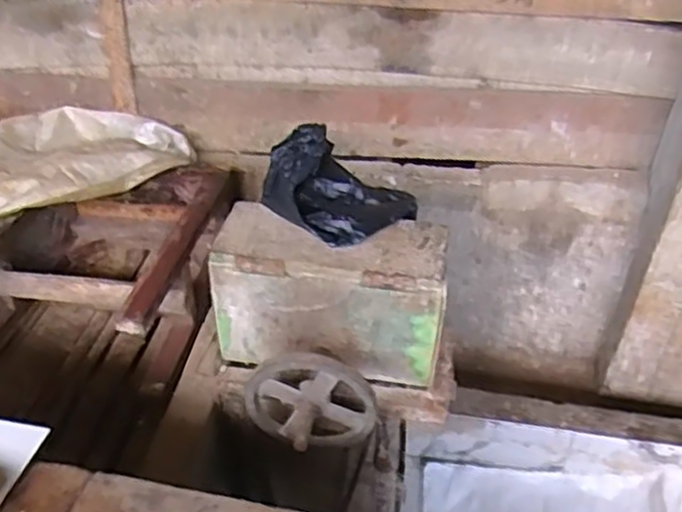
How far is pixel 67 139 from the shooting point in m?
1.83

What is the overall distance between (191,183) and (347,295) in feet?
2.23

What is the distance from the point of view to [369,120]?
1.78m

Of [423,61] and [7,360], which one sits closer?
[7,360]

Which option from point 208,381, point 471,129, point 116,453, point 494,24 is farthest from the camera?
point 471,129

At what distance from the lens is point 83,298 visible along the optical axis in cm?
144.0

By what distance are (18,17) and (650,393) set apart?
184.7cm

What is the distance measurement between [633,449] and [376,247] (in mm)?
979

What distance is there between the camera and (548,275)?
1911 mm

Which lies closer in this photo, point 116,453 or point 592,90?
point 116,453

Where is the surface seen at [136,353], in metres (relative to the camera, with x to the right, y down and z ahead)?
(-0.431, 0.205, 1.498)

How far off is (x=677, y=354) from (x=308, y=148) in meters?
1.23

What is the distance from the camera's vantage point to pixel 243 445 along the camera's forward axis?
120.6 cm

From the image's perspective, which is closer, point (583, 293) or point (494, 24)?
point (494, 24)

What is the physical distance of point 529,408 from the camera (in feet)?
5.58

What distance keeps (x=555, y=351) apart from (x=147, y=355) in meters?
1.19

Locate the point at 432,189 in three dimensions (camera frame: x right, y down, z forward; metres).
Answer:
(0.230, -0.169, 1.790)

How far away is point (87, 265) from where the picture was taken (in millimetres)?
1714

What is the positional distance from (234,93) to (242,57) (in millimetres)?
102

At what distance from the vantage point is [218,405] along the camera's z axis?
3.859ft

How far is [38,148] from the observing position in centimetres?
177.9

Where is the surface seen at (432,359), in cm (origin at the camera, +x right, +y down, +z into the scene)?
(14.2, 16.0, 110.3)

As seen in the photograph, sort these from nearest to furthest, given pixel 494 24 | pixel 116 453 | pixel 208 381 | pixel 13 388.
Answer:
pixel 208 381 < pixel 116 453 < pixel 13 388 < pixel 494 24
